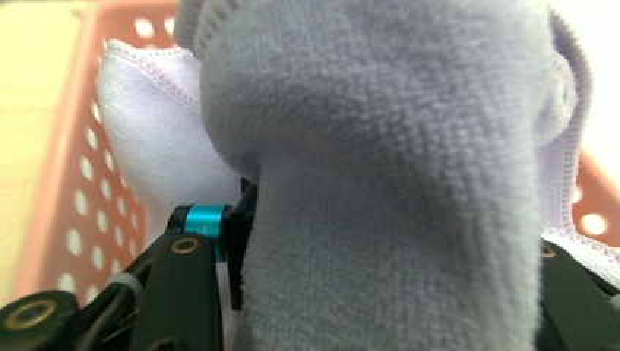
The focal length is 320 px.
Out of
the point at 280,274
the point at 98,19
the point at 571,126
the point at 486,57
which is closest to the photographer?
the point at 486,57

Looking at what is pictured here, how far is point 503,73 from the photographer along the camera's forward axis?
5.1cm

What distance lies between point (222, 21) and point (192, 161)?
6.9 centimetres

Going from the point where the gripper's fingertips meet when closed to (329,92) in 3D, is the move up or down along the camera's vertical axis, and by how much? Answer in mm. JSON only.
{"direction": "up", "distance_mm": 22}

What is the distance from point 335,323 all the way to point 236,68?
5.8cm

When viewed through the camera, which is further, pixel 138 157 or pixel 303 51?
pixel 138 157

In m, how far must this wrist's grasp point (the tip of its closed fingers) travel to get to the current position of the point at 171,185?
0.069

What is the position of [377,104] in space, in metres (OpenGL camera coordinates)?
(0.012, 0.012, -0.055)

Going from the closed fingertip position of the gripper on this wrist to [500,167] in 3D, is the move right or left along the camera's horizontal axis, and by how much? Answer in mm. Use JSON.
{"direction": "right", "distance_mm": 20}

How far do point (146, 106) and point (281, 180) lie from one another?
0.294 feet

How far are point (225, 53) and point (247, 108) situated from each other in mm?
15

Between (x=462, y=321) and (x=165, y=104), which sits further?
(x=165, y=104)

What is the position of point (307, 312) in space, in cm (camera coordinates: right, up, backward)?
(0.0, -2.9, -6.5)

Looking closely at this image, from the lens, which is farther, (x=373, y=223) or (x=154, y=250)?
(x=154, y=250)

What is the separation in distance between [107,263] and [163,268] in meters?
0.078

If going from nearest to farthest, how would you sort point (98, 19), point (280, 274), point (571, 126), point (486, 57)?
point (486, 57) → point (280, 274) → point (571, 126) → point (98, 19)

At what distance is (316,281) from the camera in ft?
0.214

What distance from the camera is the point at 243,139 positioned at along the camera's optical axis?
3.10 inches

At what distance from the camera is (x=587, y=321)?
5.6cm

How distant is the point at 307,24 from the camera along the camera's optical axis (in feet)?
0.204

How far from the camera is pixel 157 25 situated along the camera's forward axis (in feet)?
0.568

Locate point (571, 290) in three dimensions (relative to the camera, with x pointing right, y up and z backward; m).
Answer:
(0.053, -0.023, -0.063)

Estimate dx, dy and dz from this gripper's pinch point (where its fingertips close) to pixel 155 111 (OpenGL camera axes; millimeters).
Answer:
(-75, 33, -21)

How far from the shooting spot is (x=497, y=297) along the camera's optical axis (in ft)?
0.168

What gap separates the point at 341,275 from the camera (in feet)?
0.205

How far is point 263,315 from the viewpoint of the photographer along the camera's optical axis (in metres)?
0.072

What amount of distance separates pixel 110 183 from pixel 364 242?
0.419ft
